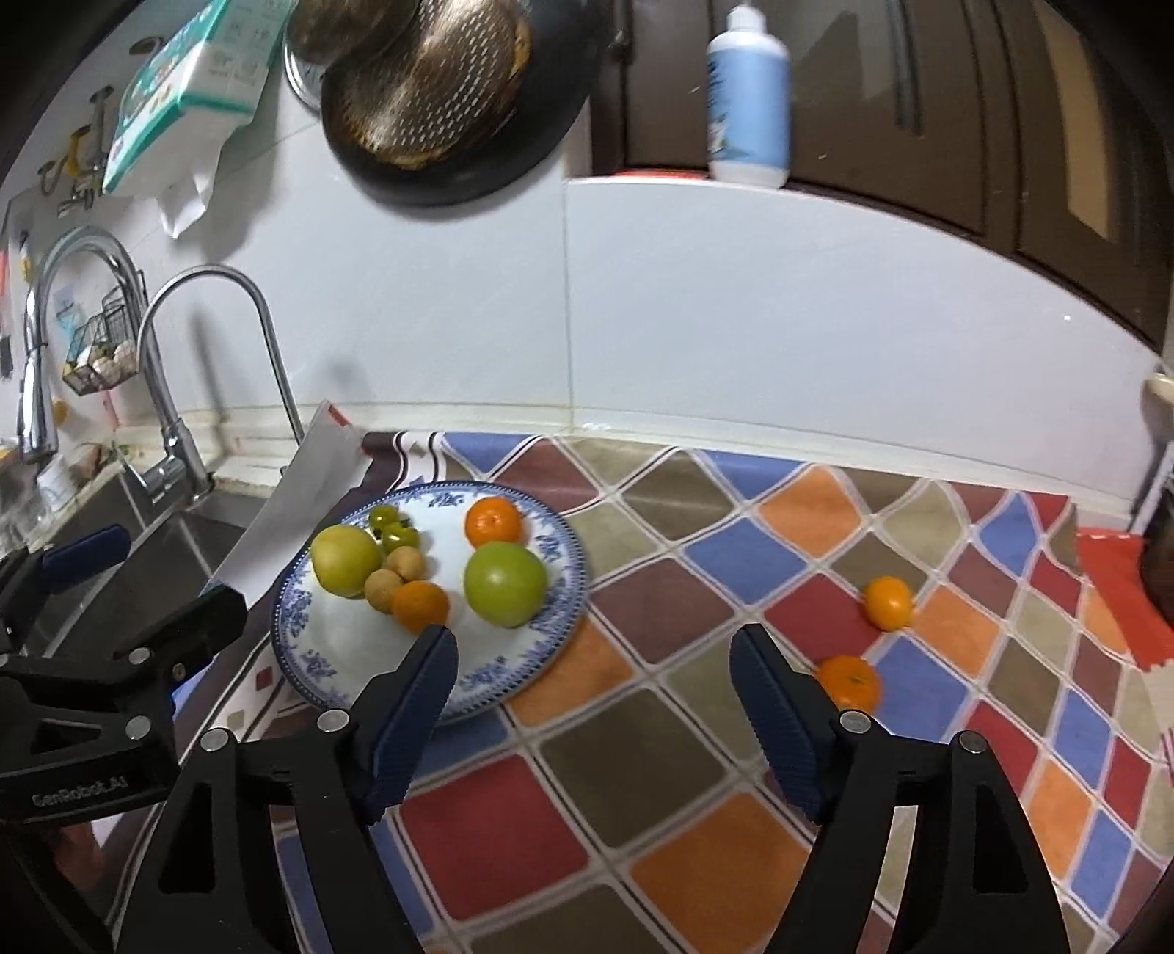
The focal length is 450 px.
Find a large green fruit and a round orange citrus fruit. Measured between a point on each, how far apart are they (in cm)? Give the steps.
Large green fruit: pixel (503, 574), depth ≈ 23.9 cm
Round orange citrus fruit: pixel (886, 597), depth ≈ 23.5 cm
Offset across the image ≈ 23.1 cm
Depth offset = 23.9 - 23.5 = 0.4 cm
Distance = sqrt(offset across the image^2 + depth offset^2) = sqrt(23.1^2 + 0.4^2) = 23.1 cm
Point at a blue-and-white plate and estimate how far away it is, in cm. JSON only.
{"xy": [332, 643], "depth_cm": 23.8}
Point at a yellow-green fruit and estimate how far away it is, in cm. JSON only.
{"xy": [344, 555], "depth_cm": 25.5}
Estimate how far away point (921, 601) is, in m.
0.258
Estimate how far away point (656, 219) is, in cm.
26.5
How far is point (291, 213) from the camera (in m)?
0.290
